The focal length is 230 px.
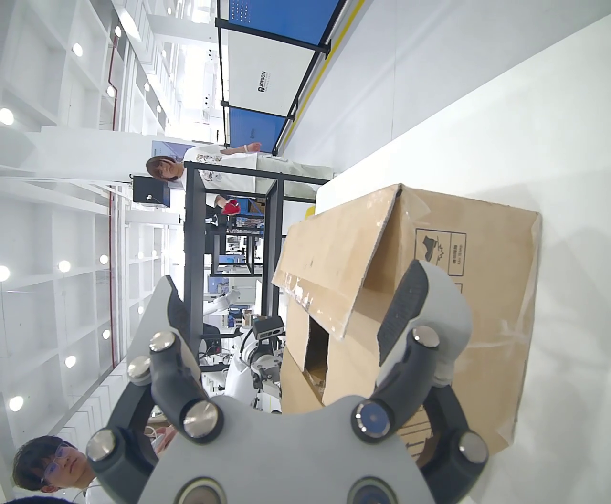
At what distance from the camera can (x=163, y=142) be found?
3.349m

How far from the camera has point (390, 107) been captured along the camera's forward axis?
4.149ft

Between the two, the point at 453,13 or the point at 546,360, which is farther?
the point at 453,13

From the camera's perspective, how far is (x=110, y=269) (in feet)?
14.739

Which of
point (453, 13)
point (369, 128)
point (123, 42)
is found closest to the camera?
point (453, 13)

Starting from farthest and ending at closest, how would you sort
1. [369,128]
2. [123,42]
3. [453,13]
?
[123,42] > [369,128] > [453,13]

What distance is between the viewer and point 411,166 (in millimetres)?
357

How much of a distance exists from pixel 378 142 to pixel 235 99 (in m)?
2.095

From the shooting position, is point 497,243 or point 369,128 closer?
point 497,243

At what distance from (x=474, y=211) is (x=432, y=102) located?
3.775ft

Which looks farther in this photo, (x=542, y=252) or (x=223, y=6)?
(x=223, y=6)

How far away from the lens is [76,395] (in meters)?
3.596

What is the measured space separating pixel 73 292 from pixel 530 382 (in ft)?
18.033

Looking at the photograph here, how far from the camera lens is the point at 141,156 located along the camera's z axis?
3.327m

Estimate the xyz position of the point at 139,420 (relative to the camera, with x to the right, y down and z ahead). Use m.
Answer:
(-0.049, 0.050, 0.066)

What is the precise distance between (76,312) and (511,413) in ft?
18.205

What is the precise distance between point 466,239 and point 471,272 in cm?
2.7

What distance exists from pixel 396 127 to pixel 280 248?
37.63 inches

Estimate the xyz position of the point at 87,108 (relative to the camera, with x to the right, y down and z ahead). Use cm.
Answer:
(-360.9, -243.8, 354.1)

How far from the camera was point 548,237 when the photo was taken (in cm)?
18.6

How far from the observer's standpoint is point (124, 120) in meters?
3.990

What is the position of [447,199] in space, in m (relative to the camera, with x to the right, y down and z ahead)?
(0.106, -0.038, 0.163)

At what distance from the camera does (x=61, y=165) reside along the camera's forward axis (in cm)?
307.0
